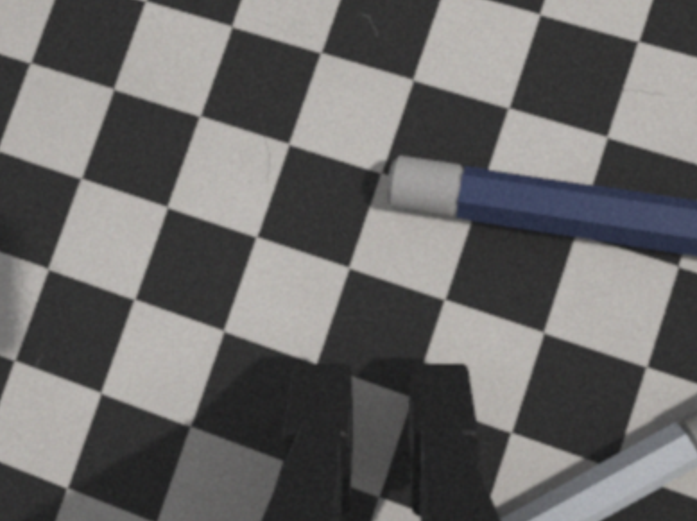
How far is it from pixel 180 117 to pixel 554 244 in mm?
75

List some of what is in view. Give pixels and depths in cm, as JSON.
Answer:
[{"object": "pencil", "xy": [674, 224], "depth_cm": 15.5}]

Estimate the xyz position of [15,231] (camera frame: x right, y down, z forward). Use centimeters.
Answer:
(-6.5, -0.6, 18.4)

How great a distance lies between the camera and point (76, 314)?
18.0 centimetres

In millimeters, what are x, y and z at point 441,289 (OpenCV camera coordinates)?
(17, 5, 169)

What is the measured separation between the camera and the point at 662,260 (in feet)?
0.536

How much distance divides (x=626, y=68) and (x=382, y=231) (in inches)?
2.10

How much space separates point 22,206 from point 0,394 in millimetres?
36

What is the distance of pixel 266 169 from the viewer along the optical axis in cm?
17.7

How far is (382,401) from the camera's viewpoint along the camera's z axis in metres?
0.169

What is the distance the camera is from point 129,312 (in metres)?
0.179

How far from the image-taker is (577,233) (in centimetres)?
16.1

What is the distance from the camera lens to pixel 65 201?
0.600ft

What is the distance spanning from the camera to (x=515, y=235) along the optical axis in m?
0.168
